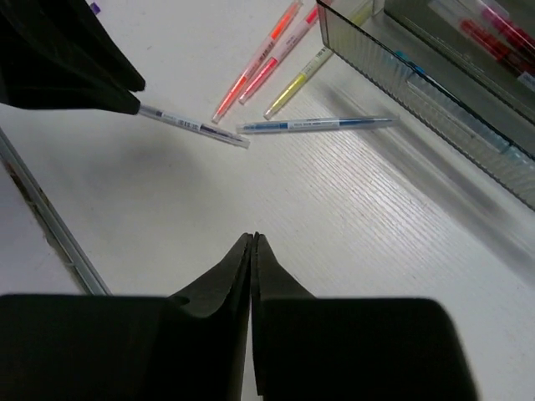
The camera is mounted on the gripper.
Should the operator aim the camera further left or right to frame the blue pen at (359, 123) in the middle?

right

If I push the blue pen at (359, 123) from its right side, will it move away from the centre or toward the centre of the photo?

toward the centre

